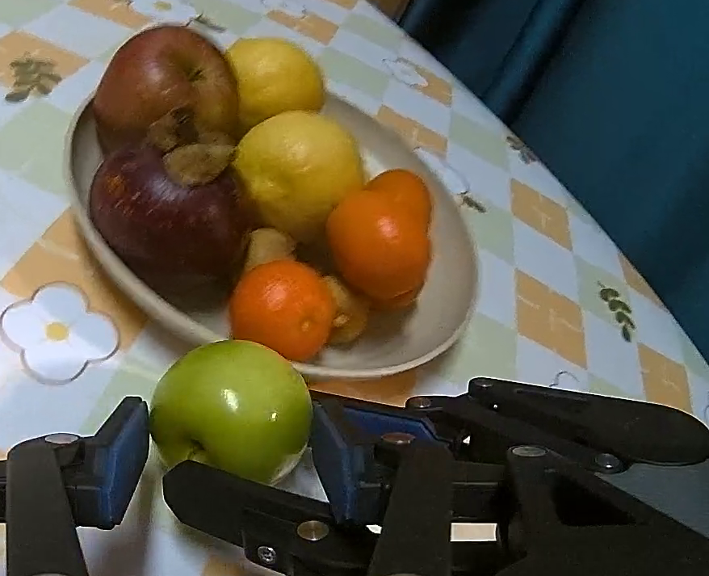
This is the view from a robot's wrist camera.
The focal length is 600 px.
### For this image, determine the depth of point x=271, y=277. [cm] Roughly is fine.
21 cm from the camera.

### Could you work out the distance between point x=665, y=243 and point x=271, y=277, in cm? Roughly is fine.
I get 42 cm.

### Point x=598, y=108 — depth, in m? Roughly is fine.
Approximately 0.50 m.

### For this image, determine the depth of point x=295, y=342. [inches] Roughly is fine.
8 in from the camera.

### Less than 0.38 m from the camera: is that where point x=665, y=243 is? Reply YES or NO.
NO.

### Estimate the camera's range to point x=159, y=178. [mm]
188 mm, roughly.

